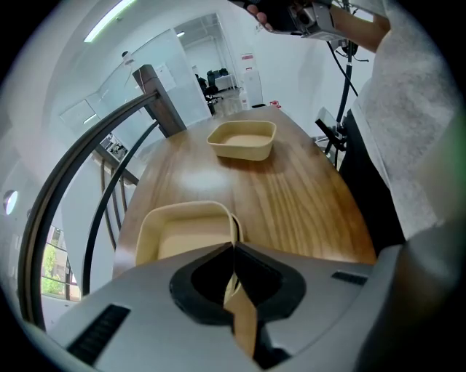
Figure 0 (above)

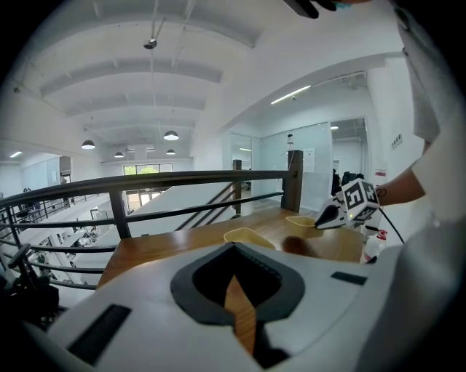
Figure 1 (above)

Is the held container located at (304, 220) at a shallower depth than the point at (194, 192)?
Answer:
Yes.
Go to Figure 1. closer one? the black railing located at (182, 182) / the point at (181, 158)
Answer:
The black railing located at (182, 182).
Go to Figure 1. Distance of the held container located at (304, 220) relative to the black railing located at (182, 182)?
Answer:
Roughly 0.643m.
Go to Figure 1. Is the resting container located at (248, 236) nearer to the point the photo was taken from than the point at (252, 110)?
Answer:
Yes.
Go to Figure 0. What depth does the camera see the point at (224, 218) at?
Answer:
Roughly 0.172m.
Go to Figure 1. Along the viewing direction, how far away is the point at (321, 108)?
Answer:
Roughly 2.097m.
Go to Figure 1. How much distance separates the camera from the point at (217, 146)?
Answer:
Roughly 3.573m.
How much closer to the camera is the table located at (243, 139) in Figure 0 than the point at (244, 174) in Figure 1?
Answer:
0.515m.
